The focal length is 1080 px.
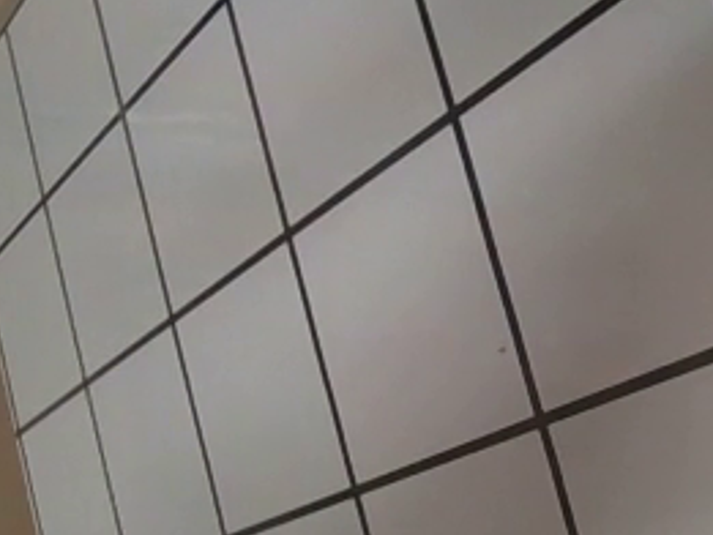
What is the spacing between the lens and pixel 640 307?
287 millimetres

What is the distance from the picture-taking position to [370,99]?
37.6 cm

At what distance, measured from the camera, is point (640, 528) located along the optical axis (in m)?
0.288

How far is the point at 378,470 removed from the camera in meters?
0.381

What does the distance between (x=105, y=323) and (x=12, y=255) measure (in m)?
0.117

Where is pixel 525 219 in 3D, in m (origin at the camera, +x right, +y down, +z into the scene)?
(0.051, -0.014, 0.320)

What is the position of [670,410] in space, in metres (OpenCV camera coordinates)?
(0.084, 0.038, 0.279)

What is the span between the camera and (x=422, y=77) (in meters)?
0.356

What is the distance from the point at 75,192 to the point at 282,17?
19.6 cm

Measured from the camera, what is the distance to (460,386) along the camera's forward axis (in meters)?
0.345

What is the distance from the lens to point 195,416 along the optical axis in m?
0.482

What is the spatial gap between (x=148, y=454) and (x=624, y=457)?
0.940 ft

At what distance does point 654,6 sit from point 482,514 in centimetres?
16.3

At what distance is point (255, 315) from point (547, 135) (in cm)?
16.9

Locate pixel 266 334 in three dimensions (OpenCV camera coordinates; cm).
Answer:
(-3.4, 2.7, 43.4)

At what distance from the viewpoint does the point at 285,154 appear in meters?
0.418

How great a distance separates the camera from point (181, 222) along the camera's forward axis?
1.583ft

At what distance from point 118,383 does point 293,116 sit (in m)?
0.191
